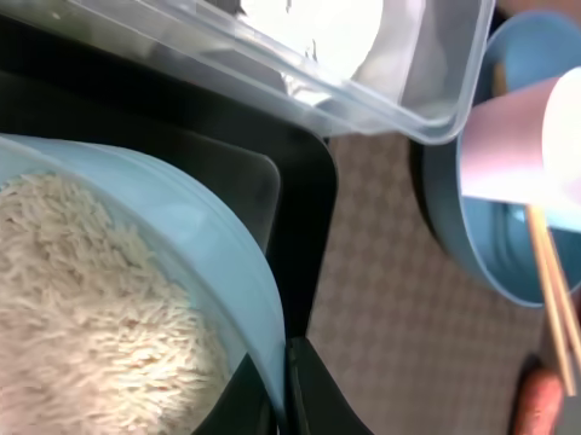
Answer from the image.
> Who's farther from the camera here, point (310, 365) or point (370, 183)?
It's point (370, 183).
> Which is at a greater distance from the camera, point (380, 332) or point (291, 344)?
Point (380, 332) is more distant.
> I want to know how far point (374, 329) is from point (291, 344). Round it.
The distance is about 19 cm.
> Give me the depth of point (374, 329). Round it.
The depth is 26 cm.
> Is point (34, 99) less than 10 cm from the camera? Reply YES or NO.
NO
